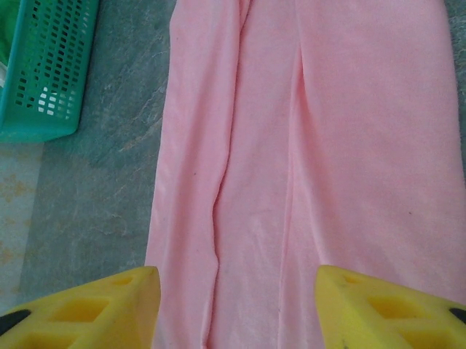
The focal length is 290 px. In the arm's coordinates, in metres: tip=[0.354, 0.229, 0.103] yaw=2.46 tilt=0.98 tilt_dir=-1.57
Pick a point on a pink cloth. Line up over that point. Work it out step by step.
Pink cloth: at (309, 149)
Going straight down, the gripper lands at: (340, 265)
Gap right in the image ~ -0.013 m
Gap up in the image ~ 0.068 m
Image right, in the arm's axes = (cos(yaw), sin(yaw)) = (cos(2.46), sin(2.46)) = (-0.777, 0.630)
Image up, in the arm's axes = (-sin(yaw), cos(yaw)) = (-0.630, -0.777)
Move = gap right * image right + gap up * image up = -0.013 * (-0.777, 0.630) + 0.068 * (-0.630, -0.777) = (-0.033, -0.061) m
Goal = tip + move = (0.354, 0.229) + (-0.033, -0.061) = (0.321, 0.168) m
Distance to move = sqrt((-0.033)**2 + (-0.061)**2) = 0.069 m
Lined up to begin with (within 0.02 m)? 0.069 >= 0.02, so no
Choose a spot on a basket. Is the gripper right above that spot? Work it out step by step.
Basket: at (41, 96)
Going straight down, the gripper lands at: (340, 265)
Gap right in the image ~ -0.388 m
Gap up in the image ~ 0.217 m
Image right, in the arm's axes = (cos(yaw), sin(yaw)) = (cos(2.46), sin(2.46)) = (-0.777, 0.630)
Image up, in the arm's axes = (-sin(yaw), cos(yaw)) = (-0.630, -0.777)
Move = gap right * image right + gap up * image up = -0.388 * (-0.777, 0.630) + 0.217 * (-0.630, -0.777) = (0.165, -0.413) m
Goal = tip + move = (0.354, 0.229) + (0.165, -0.413) = (0.519, -0.184) m
Distance to move = sqrt(0.165**2 + (-0.413)**2) = 0.445 m
Lined up (within 0.02 m)? 0.445 >= 0.02, so no
